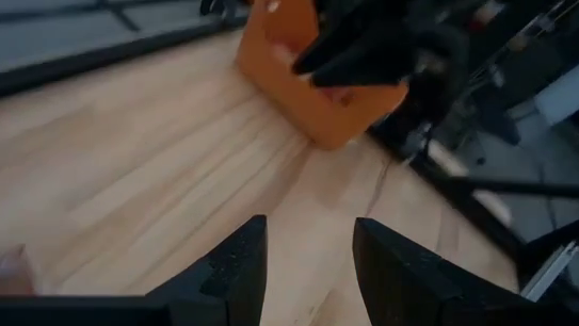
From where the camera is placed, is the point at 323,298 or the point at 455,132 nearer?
the point at 323,298

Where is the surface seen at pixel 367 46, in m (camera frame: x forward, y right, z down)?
(0.299, 0.067, -0.100)

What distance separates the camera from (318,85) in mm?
299

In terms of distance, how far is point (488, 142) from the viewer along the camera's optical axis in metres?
3.885

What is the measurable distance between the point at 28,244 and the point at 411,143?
626 millimetres

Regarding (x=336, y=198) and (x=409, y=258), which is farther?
(x=336, y=198)

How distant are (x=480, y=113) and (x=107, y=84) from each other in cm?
330.6

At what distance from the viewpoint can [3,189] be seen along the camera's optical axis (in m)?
0.281

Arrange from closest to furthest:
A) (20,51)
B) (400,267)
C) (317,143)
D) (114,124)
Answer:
(400,267), (114,124), (317,143), (20,51)

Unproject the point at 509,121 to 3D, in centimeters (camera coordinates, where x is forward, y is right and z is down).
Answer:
(309.6, 195.7, -36.4)

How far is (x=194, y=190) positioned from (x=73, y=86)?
17.8 cm

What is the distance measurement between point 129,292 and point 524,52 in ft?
11.554

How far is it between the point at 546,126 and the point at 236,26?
5.757 metres

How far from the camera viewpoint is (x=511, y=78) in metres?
3.030

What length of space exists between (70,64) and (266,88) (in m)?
0.278

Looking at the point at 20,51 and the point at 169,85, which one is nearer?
the point at 169,85

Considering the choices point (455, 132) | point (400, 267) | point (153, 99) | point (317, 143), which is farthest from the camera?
point (455, 132)

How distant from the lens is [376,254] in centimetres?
8.4

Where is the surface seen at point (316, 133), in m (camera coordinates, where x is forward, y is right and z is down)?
(0.556, 0.042, -0.046)

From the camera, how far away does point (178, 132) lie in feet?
1.398

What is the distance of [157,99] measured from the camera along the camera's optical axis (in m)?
0.440

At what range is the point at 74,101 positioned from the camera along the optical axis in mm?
371

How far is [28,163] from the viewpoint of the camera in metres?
0.305
